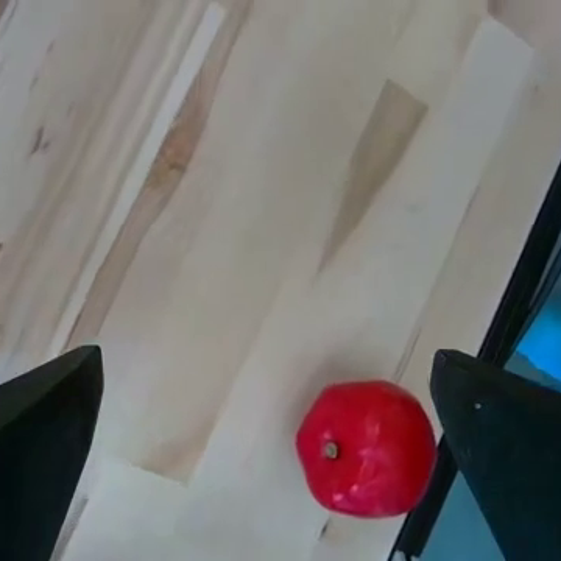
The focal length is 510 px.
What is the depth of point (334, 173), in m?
0.279
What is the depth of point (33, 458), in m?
0.075
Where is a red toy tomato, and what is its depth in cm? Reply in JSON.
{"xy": [365, 449], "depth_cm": 22.8}
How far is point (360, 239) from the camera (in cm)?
28.7
